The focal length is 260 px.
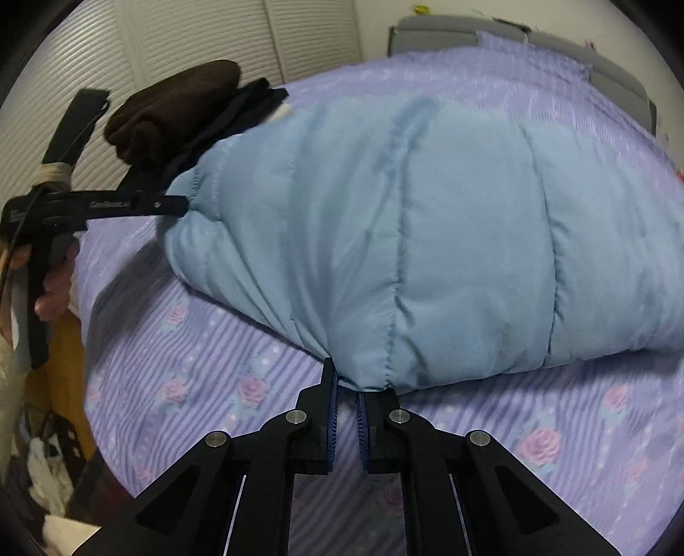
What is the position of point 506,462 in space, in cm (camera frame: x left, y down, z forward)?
(-4.4, 4.6, 5.2)

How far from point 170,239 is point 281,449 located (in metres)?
0.191

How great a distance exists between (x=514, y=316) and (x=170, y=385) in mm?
206

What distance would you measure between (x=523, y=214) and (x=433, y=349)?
0.205 feet

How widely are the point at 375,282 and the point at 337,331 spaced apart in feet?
0.086

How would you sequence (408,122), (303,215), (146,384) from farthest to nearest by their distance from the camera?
(146,384)
(303,215)
(408,122)

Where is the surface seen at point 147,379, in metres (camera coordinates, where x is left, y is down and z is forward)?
(0.154, 0.066, 0.156)

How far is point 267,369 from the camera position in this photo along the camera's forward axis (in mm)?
146

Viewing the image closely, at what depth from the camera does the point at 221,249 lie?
15.3 cm

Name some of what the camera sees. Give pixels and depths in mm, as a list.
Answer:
- pants (449, 223): 88 mm

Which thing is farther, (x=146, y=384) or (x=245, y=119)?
(x=245, y=119)

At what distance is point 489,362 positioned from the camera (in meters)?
0.090

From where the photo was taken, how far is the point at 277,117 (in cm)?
36.2

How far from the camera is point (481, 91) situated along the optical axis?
1.266 feet

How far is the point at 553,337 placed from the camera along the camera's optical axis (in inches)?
3.26

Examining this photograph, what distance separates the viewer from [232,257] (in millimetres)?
150

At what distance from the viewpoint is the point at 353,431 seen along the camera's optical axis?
11.6cm

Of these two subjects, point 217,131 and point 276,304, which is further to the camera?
point 217,131
